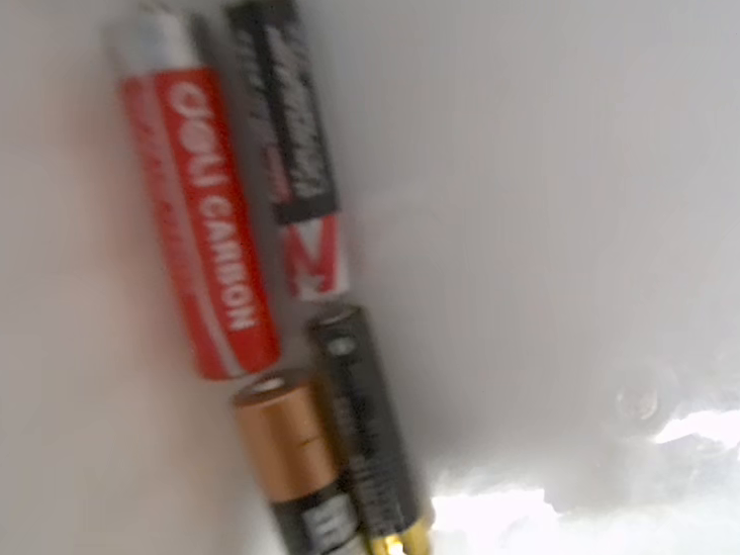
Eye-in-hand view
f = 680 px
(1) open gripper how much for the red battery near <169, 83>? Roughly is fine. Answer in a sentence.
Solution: The physical width of the red battery near <169, 83> comes out to 12 mm.
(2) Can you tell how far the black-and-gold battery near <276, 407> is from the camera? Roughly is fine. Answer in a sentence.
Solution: The range from the camera to the black-and-gold battery near <276, 407> is 100 mm.
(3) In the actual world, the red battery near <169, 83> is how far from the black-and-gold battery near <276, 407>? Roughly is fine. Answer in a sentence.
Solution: The Euclidean distance from the red battery near <169, 83> to the black-and-gold battery near <276, 407> measures 43 mm.
